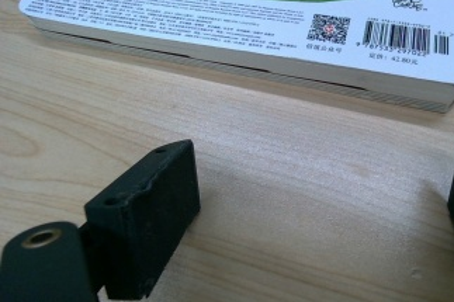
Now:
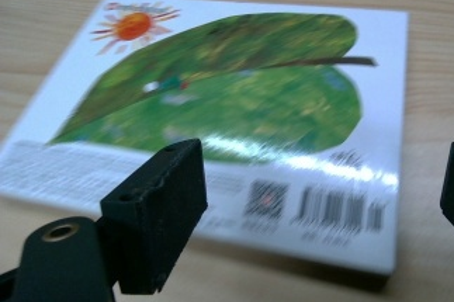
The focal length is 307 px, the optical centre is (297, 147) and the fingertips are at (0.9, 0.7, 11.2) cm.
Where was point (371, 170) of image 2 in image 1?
[434, 9]
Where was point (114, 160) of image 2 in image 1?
out of view
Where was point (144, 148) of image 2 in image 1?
out of view
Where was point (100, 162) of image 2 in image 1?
out of view
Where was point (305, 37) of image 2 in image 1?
out of view
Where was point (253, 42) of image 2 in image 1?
out of view
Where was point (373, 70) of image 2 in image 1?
out of view
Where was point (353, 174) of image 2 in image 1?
[415, 13]
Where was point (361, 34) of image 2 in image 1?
out of view
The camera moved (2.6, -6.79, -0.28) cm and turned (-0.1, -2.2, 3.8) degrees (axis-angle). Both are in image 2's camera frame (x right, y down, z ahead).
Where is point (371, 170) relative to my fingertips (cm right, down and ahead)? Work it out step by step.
Same point in image 1: (434, 9)
Lens distortion: small
Corrected for the turn = (434, 9) rotated by (0.1, 2.2, -3.8) degrees = (439, -3)
Disparity in y = -3 - 170 = -173 px
Pixels from centre = -3 - 147 = -150 px
Depth = (focal length * move down - pixels from centre * move ahead) / disparity = (307 * (-6.79) - (-150) * (-0.28)) / (-173) = (-2084.53 - 42) / (-173) = -2126.53 / (-173) = 12.3 cm
Right of the camera = (x - centre x) * depth / focal length = (371 - 297) * 12.3 / 307 = 3.0 cm
Down from the camera = (y - centre y) * depth / focal length = (170 - 147) * 12.3 / 307 = 0.9 cm
Offset = (right, down, depth) - fingertips = (3.0, 0.9, 12.3) - (0.9, 0.7, 11.2) = (2.1, 0.2, 1.1) cm
Between the fingers? maybe
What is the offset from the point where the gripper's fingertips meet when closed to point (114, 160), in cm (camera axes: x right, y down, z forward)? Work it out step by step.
Same point in image 1: out of view, so can't triangulate
Depth by eye: about 13.6 cm
Right of the camera = (x - centre x) * depth / focal length = (114 - 297) * 13.6 / 307 = -8.1 cm
Down from the camera = (y - centre y) * depth / focal length = (160 - 147) * 13.6 / 307 = 0.6 cm
Offset = (right, down, depth) - fingertips = (-8.1, 0.6, 13.6) - (0.9, 0.7, 11.2) = (-9.0, -0.1, 2.4) cm
Between the fingers? no
